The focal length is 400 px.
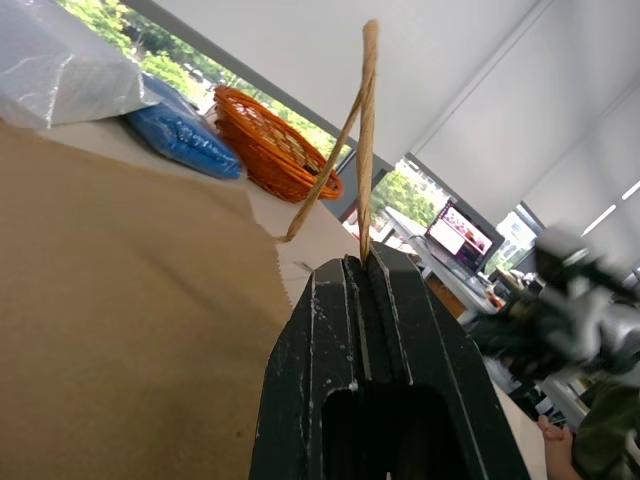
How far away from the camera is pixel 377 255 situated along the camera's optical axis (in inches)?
3.25

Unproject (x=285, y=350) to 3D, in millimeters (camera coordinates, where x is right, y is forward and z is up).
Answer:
(-6, 63, -18)

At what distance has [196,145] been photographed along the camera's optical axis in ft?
1.58

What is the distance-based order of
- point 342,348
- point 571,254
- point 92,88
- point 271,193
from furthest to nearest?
1. point 271,193
2. point 92,88
3. point 571,254
4. point 342,348

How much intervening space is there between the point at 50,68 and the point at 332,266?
38.2 centimetres

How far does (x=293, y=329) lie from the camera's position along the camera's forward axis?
67 mm

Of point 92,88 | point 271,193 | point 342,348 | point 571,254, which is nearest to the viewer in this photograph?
point 342,348

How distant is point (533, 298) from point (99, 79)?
446mm

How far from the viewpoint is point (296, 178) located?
58.0cm

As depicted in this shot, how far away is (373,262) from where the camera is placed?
0.268 ft

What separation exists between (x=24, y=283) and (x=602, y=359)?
0.39 m

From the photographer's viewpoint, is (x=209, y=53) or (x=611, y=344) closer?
(x=611, y=344)

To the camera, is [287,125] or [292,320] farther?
[287,125]

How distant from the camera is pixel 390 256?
0.267 ft

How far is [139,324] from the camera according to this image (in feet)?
0.69

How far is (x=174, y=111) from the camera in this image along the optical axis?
18.38 inches

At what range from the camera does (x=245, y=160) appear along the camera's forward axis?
599 mm

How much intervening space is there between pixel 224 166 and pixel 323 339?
19.46 inches

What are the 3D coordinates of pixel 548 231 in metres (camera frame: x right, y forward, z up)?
(0.182, 0.313, 0.006)

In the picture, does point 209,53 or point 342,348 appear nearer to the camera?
point 342,348

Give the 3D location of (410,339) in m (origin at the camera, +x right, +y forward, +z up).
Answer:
(0.014, 0.061, -0.016)

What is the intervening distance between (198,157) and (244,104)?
0.822 feet

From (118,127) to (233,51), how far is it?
0.44 metres
